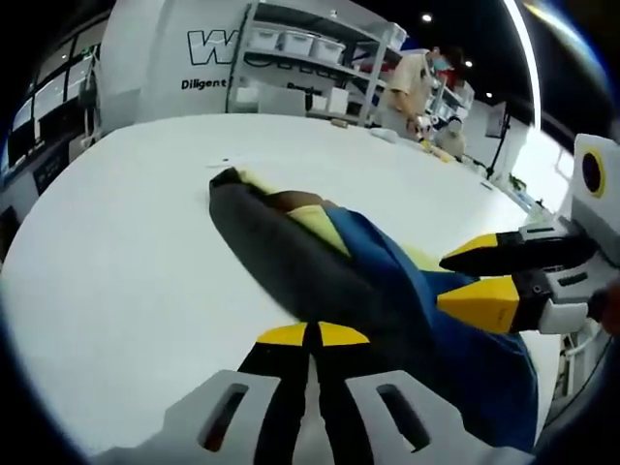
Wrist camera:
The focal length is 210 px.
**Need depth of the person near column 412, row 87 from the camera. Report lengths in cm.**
It's 100.8 cm away.

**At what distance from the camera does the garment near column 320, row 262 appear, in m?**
I'd estimate 0.143 m.

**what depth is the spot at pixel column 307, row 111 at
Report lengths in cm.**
Roughly 180.4 cm.

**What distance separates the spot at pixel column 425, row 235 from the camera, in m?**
0.248 m or so.

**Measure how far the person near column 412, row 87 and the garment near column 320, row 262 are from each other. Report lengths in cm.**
Just about 147.0 cm.

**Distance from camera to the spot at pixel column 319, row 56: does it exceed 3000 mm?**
no

